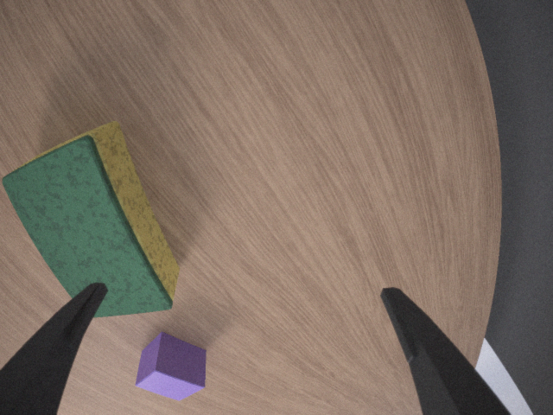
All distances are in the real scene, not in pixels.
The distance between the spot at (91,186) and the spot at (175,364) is 17.4 cm.
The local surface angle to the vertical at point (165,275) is 1°.
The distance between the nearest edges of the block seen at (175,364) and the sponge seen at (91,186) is 6.8 cm.
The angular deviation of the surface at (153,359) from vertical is 1°.
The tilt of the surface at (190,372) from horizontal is 90°.
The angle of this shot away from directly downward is 30°.
